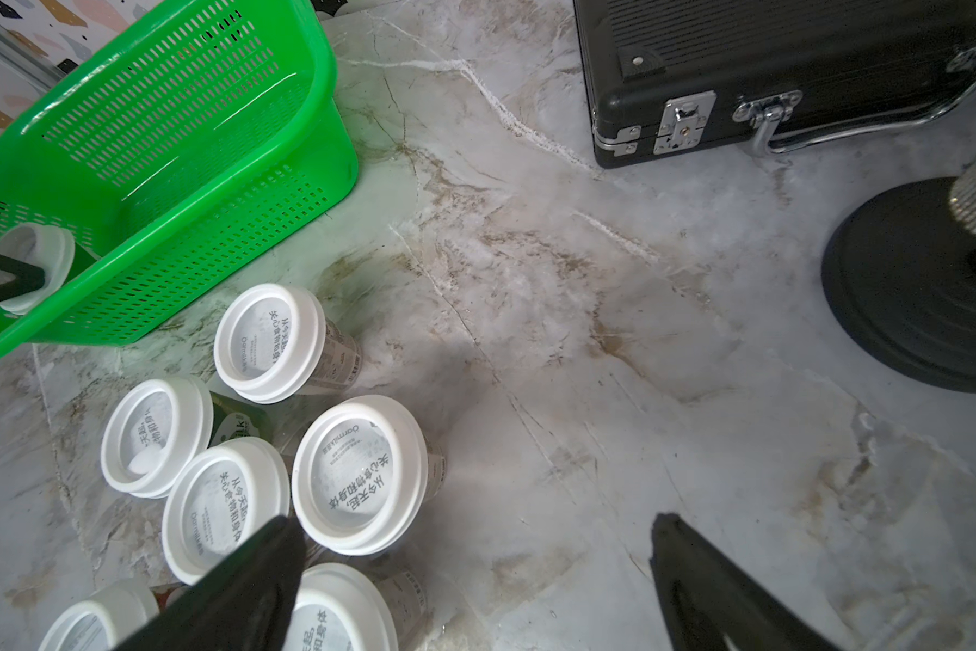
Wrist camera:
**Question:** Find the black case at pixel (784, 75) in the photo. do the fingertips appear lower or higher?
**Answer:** In the photo, the fingertips appear lower than the black case at pixel (784, 75).

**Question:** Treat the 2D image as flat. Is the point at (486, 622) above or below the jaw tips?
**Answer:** In the 2D image, the point at (486, 622) is below the jaw tips.

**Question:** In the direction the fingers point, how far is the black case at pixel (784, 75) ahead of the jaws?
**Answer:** I'd say 18.2 centimeters.

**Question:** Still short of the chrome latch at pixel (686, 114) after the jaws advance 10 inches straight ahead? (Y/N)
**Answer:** N

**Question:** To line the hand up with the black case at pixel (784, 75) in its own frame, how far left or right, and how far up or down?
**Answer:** It's 17.2 centimeters to the right and 11.3 centimeters up in the gripper's frame.

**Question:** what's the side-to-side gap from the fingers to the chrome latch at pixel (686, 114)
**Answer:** 12.7 centimeters to the right, more or less.

